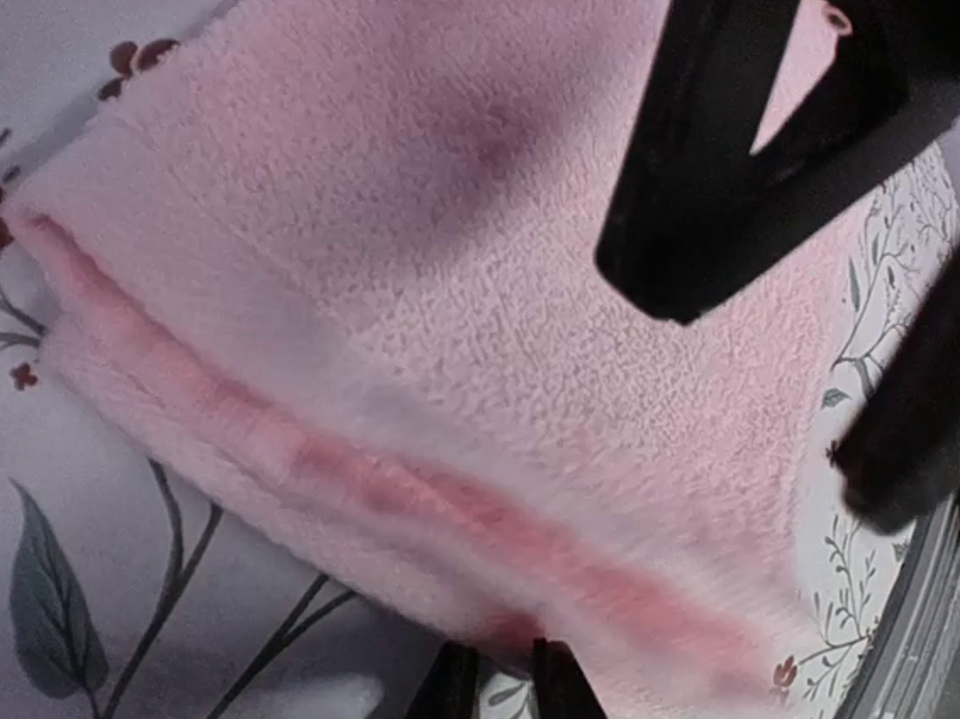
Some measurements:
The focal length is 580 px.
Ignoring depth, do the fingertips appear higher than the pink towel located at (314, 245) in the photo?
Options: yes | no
no
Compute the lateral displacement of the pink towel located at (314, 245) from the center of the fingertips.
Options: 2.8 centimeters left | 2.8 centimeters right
2.8 centimeters left
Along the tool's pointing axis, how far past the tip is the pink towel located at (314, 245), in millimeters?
17 millimeters.
